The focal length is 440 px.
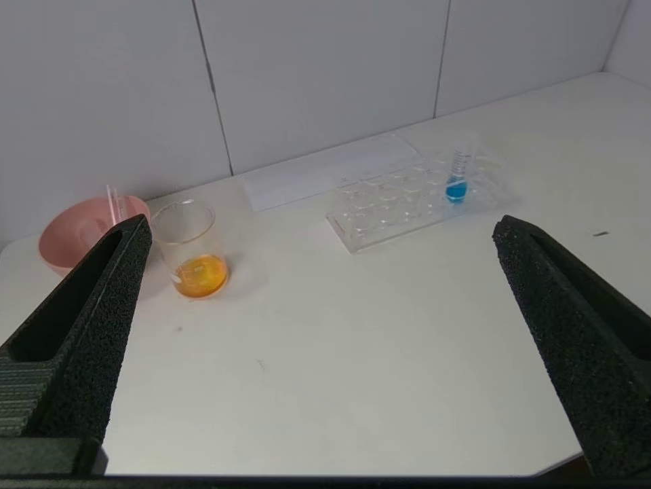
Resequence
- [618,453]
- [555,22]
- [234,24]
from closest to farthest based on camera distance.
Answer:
[618,453] → [234,24] → [555,22]

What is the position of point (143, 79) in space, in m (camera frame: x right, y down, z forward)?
(-0.254, -0.231, 0.587)

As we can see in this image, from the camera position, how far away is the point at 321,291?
1.854 feet

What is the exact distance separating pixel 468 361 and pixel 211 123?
1.627 feet

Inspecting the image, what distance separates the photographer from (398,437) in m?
0.44

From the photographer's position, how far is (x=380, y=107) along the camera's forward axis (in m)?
0.79

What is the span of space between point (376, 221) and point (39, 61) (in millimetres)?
492

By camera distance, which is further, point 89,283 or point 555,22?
point 555,22

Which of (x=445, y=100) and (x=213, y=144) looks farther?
(x=445, y=100)

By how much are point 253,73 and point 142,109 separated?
174 millimetres

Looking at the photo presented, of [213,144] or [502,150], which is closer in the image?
[213,144]

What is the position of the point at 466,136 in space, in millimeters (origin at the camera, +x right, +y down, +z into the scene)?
(246, -189, 791)

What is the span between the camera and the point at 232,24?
1.937 ft

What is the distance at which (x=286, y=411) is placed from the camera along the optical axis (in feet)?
1.50

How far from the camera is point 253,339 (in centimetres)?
51.8

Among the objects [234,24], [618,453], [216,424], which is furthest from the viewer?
[234,24]

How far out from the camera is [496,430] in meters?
0.44

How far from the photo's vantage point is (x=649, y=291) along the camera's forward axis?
0.55 metres

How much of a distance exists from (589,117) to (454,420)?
2.093 feet

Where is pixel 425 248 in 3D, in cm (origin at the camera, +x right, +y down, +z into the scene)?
(13.4, 0.5, 61.0)

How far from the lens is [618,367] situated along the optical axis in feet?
0.26

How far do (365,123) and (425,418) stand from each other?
0.52m

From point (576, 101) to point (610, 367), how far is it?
926 mm
